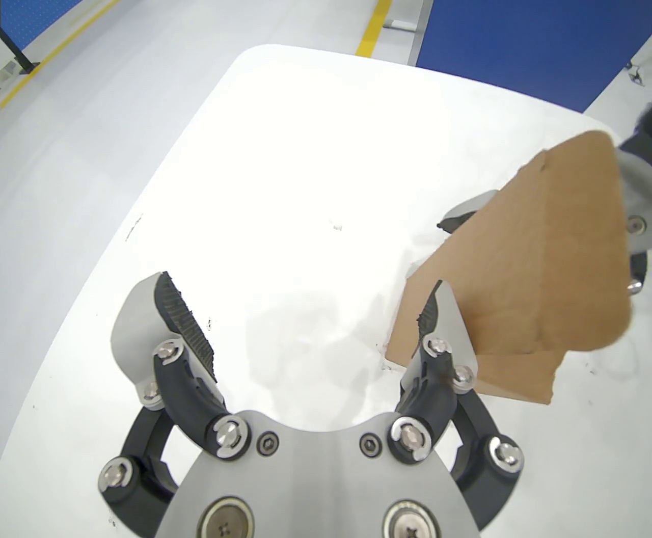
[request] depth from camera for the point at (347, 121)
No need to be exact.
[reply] 31 cm
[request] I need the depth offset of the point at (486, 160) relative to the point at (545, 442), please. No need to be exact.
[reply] 10 cm
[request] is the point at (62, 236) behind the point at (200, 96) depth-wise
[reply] No
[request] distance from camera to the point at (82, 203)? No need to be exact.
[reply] 110 cm
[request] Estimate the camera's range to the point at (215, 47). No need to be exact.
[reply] 152 cm
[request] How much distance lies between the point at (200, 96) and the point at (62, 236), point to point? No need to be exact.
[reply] 103 cm
